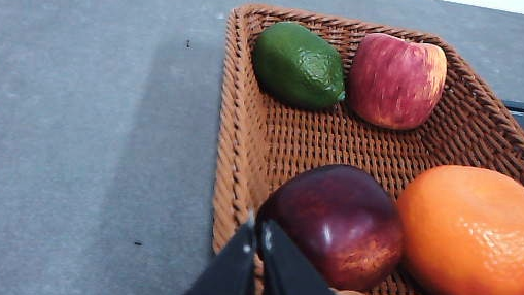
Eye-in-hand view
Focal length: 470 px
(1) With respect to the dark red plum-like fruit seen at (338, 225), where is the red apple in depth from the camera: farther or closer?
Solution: Farther
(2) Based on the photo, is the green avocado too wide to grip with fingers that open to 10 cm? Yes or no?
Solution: No
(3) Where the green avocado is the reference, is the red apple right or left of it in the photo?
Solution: Right
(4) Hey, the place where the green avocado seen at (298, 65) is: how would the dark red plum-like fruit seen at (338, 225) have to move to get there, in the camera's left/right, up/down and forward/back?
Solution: Left: 0.6 cm, up: 8.7 cm, forward: 14.6 cm
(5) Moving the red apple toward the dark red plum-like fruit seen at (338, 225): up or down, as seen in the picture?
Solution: Down
